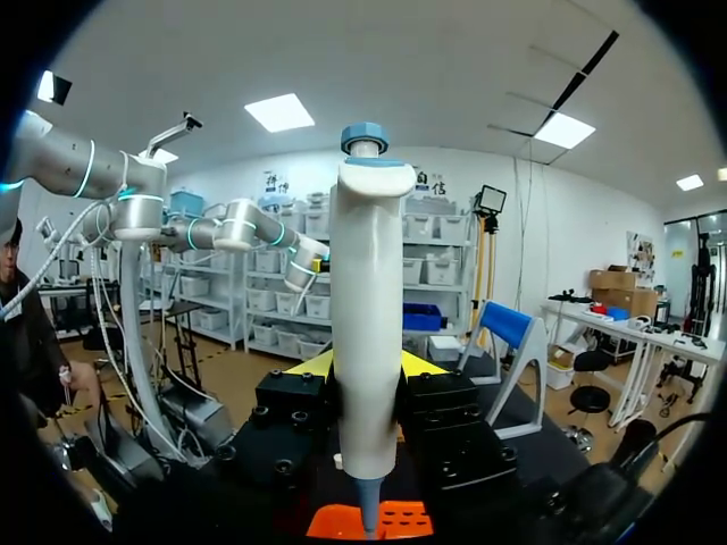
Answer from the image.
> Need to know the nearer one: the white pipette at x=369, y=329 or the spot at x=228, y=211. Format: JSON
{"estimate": "white pipette at x=369, y=329"}
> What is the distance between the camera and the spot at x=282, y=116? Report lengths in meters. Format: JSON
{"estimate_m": 2.05}
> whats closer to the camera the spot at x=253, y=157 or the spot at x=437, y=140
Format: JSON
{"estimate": "spot at x=437, y=140"}
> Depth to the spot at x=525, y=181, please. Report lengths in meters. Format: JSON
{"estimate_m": 2.50}
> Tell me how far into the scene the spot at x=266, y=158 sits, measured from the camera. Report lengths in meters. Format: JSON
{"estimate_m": 3.00}
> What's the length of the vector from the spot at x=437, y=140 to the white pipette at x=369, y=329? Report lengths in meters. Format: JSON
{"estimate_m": 2.99}
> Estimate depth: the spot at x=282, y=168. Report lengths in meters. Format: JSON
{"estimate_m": 2.96}
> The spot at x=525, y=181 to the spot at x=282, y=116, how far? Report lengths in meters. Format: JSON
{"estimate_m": 3.02}
